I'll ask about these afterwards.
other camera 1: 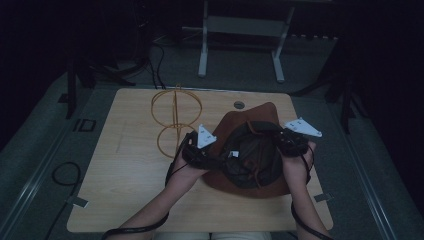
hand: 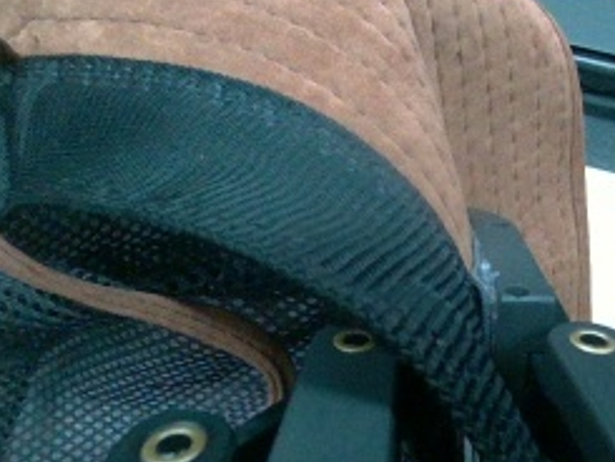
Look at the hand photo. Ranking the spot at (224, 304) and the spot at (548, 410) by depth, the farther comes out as the spot at (224, 304).
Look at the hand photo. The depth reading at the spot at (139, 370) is 10.3 cm.
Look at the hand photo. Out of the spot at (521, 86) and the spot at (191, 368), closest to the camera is the spot at (191, 368).
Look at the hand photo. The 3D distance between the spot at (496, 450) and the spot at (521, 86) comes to 11.6 cm.
